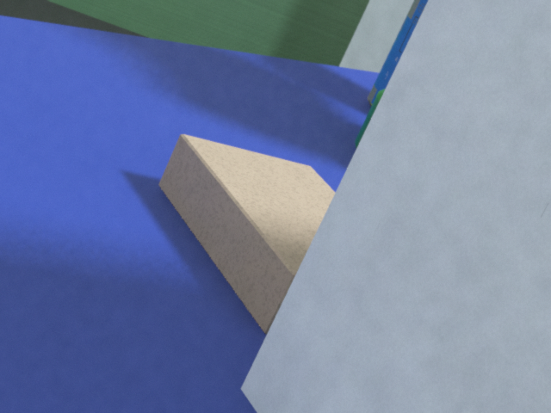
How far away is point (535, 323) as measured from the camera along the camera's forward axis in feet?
0.89

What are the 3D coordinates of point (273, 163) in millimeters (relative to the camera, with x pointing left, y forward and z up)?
(1, 485, 17)

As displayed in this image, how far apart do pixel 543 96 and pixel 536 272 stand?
4.0cm

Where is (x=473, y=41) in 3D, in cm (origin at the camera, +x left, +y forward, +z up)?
(-4.8, 30.2, 4.0)

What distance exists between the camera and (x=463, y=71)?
0.30 m

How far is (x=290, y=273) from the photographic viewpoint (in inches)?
15.40

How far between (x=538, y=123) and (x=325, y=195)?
0.20 meters

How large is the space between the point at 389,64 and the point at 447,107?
0.43m

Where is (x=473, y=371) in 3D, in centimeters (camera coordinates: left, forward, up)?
(-4.5, 28.3, -3.8)

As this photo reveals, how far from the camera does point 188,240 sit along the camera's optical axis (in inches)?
17.41

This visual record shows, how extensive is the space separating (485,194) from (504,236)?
1.3 cm

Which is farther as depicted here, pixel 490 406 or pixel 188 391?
pixel 188 391

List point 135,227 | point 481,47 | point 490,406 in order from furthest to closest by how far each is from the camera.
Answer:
point 135,227 > point 481,47 > point 490,406

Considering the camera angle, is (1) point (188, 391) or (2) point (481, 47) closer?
(2) point (481, 47)

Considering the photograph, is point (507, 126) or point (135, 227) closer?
point (507, 126)

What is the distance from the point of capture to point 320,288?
0.34 metres

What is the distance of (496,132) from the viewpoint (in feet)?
0.95

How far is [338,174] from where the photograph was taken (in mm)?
596

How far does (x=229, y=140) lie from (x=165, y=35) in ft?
10.36

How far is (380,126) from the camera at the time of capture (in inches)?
12.83

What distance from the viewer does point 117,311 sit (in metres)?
0.37

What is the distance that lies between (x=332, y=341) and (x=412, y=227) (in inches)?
1.59

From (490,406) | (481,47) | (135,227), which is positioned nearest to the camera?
(490,406)
